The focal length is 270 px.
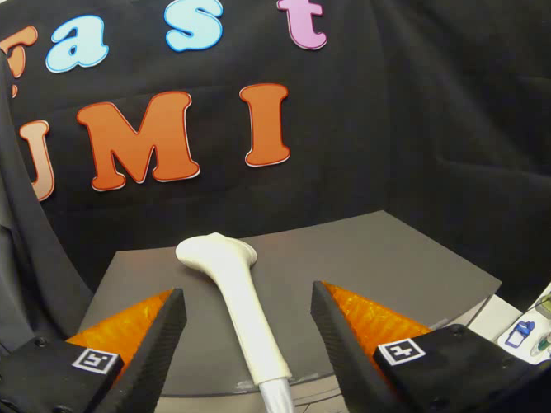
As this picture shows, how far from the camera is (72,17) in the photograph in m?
0.481

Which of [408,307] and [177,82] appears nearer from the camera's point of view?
[408,307]

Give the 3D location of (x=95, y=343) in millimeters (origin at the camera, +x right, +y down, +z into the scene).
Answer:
(-69, 66, 77)

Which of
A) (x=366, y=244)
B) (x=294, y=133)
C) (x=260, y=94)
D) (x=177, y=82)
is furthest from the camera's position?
(x=294, y=133)

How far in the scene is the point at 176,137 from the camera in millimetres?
790

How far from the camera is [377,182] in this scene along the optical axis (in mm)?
1137

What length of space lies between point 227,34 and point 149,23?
0.890ft

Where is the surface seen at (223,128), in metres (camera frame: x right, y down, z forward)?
(-0.169, -0.294, 0.839)

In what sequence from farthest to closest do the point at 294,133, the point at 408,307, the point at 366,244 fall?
the point at 294,133
the point at 366,244
the point at 408,307

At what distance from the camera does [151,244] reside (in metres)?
0.889

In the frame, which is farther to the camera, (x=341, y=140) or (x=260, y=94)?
(x=341, y=140)

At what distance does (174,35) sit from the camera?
0.655 m

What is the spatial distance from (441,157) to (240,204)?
0.797 metres

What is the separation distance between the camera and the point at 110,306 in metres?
0.267

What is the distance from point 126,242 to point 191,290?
68.1 centimetres

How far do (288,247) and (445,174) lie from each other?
82.1 centimetres

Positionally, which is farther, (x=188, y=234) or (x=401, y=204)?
(x=401, y=204)

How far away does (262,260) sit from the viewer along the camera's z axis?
0.368 meters

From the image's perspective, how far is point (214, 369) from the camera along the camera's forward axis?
0.194m

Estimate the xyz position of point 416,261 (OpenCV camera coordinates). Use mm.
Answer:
(195, 90, 331)

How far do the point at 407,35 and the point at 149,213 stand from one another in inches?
51.31

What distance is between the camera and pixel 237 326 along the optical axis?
0.243m

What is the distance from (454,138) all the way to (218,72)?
0.879 m
